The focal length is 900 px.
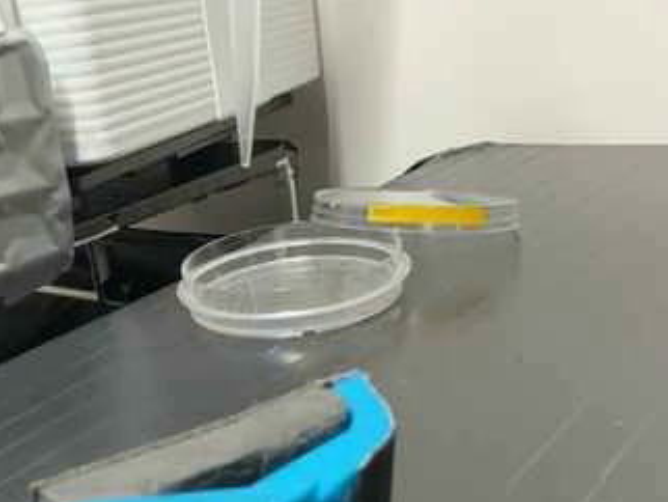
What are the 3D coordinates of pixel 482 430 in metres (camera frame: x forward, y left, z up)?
(0.254, -0.041, -0.050)

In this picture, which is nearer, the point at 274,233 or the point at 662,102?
the point at 274,233

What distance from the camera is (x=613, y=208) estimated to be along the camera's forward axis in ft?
1.464

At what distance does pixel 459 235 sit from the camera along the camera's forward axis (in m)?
0.431

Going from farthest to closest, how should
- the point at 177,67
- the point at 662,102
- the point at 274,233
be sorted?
the point at 662,102 > the point at 177,67 > the point at 274,233

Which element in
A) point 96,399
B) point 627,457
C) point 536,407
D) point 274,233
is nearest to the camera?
point 627,457

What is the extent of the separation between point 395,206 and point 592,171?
0.173 metres

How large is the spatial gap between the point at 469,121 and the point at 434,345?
0.448 m

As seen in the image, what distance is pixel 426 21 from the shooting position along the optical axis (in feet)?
2.390

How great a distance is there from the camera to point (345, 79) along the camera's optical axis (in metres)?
0.773

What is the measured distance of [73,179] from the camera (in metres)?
0.505

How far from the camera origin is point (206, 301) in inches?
14.38

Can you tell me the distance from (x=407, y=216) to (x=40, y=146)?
0.197 metres

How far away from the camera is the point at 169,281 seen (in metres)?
0.805

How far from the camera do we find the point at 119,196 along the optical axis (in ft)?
1.876

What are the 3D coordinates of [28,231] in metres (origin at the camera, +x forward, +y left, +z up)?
(0.457, 0.158, 0.010)

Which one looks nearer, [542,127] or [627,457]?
[627,457]

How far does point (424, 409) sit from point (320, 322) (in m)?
0.073

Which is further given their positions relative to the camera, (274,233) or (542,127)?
(542,127)

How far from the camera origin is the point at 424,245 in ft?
1.381

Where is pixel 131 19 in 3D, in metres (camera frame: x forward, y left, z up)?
(0.500, 0.112, 0.128)

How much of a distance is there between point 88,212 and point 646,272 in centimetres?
32.8

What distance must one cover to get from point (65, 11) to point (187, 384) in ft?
0.815
